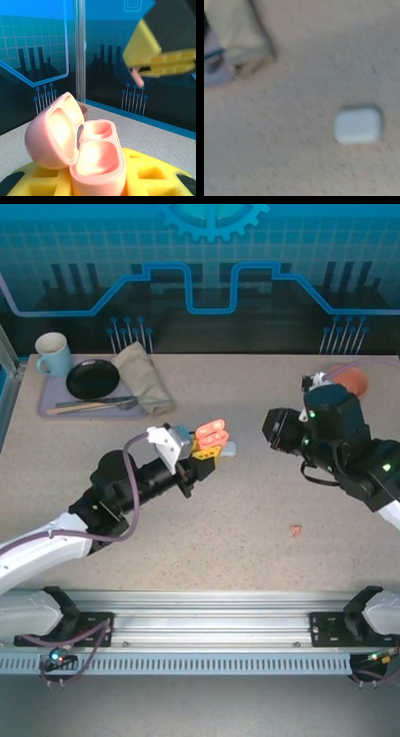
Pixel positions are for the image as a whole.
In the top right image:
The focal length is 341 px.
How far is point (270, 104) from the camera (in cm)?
53.0
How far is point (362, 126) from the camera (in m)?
0.414
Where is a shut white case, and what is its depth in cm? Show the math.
Position in the image: (358, 125)
Edges: (333, 125), (382, 123)
Size in pixels = sqrt((382 - 333)^2 + (125 - 123)^2) = 49 px
True size ≈ 5.9 cm
Depth = focal length * true size / size in pixels = 341 * 5.9 / 49 = 41.1 cm
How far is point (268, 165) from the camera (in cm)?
48.9
